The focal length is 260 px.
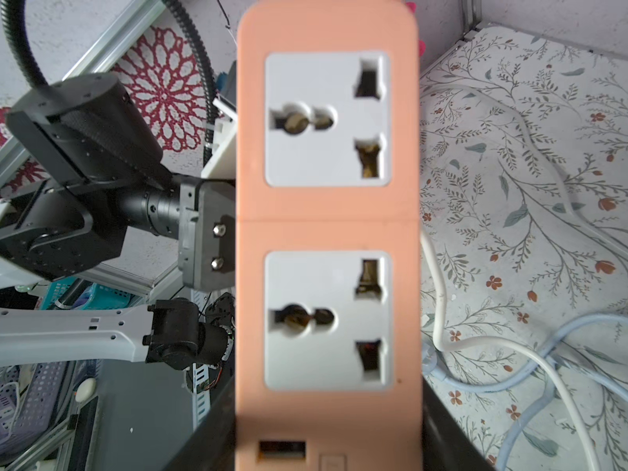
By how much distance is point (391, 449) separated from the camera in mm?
74

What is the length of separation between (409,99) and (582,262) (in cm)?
35.6

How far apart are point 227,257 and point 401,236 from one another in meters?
0.15

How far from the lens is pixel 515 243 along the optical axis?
0.33 m

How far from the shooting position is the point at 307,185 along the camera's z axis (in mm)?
72

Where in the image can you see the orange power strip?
[327, 220]

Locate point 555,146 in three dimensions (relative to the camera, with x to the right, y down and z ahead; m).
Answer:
(0.338, -0.116, 0.347)

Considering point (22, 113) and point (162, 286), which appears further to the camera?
point (162, 286)

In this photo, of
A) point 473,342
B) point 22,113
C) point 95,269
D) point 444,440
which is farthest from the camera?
point 95,269

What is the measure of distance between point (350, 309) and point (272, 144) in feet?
0.16

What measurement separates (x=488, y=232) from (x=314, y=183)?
0.37m

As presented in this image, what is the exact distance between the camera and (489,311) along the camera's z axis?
0.31 m

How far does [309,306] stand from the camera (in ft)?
0.24

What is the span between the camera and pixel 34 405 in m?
0.85

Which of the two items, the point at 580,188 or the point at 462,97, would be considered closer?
the point at 580,188

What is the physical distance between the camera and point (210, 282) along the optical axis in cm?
18.9

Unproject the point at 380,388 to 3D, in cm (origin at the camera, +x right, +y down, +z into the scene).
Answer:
(1.9, 4.1, 7.5)

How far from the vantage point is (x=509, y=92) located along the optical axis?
0.42m

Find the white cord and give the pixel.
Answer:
(438,286)
